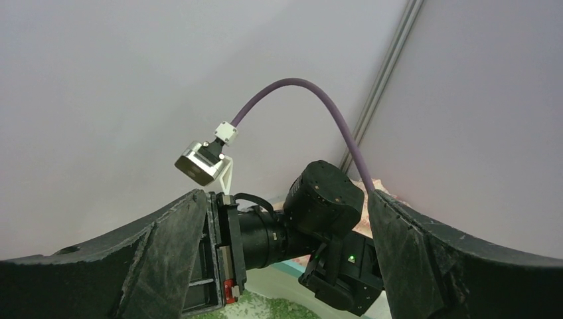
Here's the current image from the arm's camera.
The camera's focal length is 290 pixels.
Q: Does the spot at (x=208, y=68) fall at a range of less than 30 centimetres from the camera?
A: No.
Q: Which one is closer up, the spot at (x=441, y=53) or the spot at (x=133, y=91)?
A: The spot at (x=133, y=91).
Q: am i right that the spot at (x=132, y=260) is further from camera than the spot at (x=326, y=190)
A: No.
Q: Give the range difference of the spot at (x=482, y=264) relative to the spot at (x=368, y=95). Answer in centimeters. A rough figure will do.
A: About -85 centimetres.
